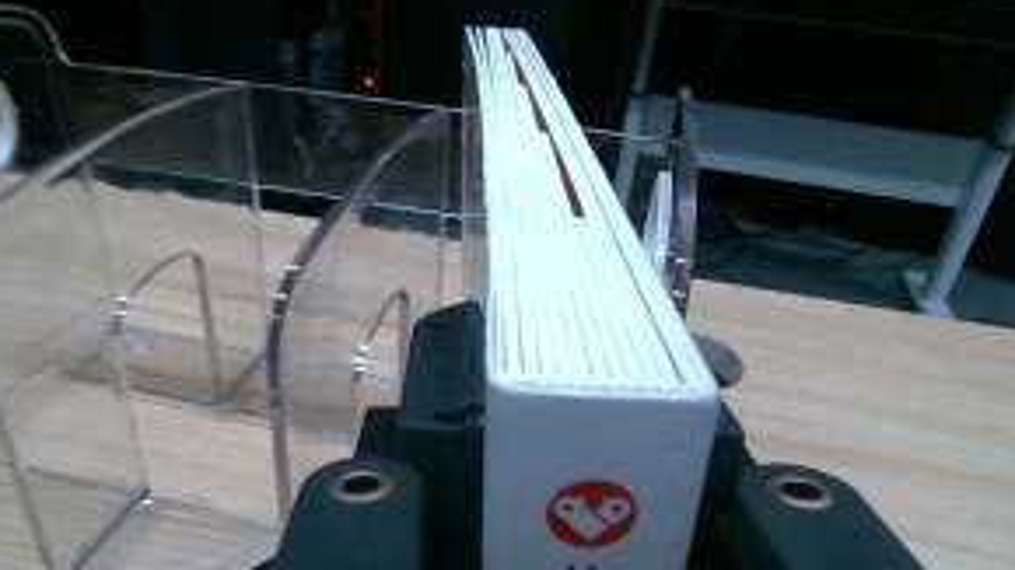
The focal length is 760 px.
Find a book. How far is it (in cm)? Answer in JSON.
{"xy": [572, 278], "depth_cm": 8.4}
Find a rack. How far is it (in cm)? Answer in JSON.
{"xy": [64, 295], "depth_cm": 21.0}
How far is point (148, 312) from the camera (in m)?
0.374
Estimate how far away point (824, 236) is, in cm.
195.8
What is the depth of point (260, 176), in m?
0.296
